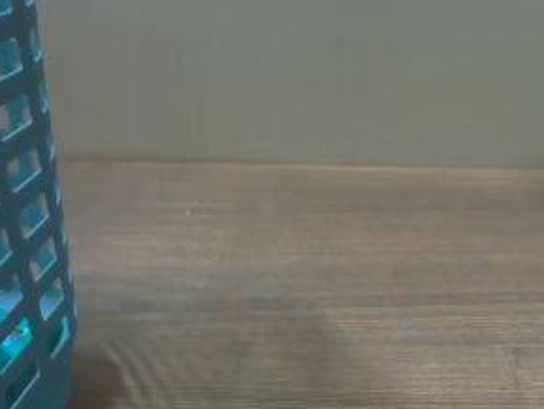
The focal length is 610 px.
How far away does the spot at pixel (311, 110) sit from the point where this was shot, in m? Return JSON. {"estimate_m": 0.611}
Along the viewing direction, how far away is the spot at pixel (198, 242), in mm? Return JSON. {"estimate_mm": 507}
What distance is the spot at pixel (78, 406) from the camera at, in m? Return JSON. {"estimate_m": 0.356}
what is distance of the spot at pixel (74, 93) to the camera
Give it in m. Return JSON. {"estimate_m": 0.650}
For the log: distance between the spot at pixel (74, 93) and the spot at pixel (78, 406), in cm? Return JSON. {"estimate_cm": 37.5}
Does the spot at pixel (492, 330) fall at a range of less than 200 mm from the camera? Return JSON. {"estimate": false}
